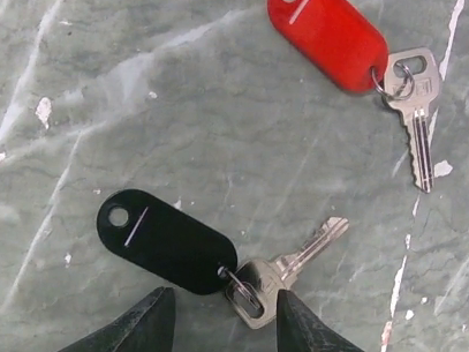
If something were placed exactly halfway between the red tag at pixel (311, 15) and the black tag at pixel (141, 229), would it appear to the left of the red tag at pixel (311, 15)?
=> Yes
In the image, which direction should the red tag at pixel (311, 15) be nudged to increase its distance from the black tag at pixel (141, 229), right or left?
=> Right
